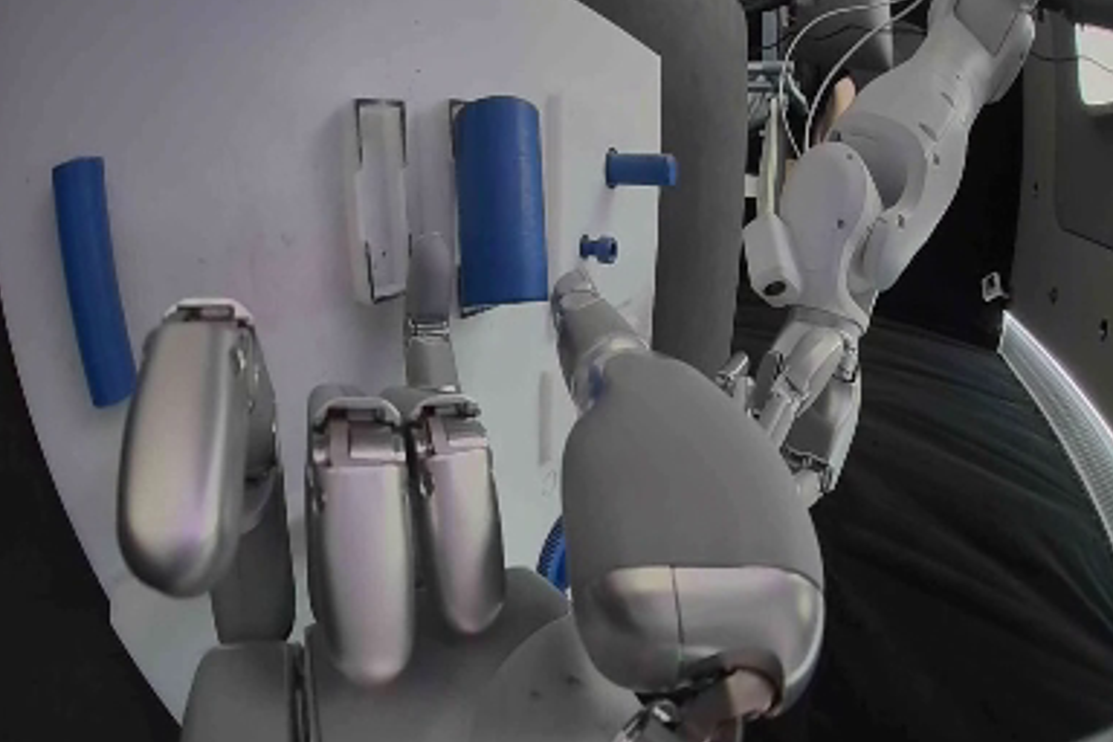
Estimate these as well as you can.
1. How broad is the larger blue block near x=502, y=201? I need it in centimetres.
Looks like 2.9 cm.
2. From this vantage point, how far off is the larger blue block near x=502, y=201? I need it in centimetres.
Estimated at 12.6 cm.
